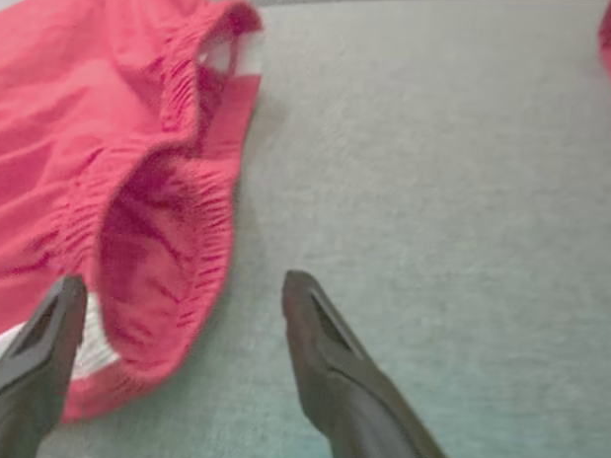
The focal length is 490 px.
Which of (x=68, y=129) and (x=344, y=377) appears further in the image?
(x=68, y=129)

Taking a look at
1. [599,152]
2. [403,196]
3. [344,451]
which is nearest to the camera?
[344,451]

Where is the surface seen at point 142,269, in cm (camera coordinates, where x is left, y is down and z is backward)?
(5.3, 1.3, -15.3)

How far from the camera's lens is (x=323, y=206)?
190 millimetres

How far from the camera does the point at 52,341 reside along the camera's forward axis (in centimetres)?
7.8

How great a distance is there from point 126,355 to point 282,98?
15.8cm

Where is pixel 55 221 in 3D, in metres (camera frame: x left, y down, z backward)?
(0.082, -0.003, -0.148)

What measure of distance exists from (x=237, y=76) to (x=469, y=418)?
0.168m

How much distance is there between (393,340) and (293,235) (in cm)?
4.9

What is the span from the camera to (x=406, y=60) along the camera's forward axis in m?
0.278

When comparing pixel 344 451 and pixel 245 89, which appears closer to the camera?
pixel 344 451

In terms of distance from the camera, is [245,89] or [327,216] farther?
[245,89]

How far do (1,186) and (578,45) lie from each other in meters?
0.298

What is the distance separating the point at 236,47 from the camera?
0.234 m

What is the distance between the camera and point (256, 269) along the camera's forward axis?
0.168 m

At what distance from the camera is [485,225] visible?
18.8cm

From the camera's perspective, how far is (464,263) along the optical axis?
0.577 ft

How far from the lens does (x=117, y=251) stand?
15.4 cm

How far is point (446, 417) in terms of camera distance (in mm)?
140

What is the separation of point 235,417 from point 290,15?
0.284 m

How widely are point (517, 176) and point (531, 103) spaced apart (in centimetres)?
5.8

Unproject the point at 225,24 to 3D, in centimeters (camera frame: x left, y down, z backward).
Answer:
(3.7, -9.5, -22.6)

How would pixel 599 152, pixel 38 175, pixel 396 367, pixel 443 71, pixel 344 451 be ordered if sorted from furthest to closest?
pixel 443 71 → pixel 599 152 → pixel 38 175 → pixel 396 367 → pixel 344 451
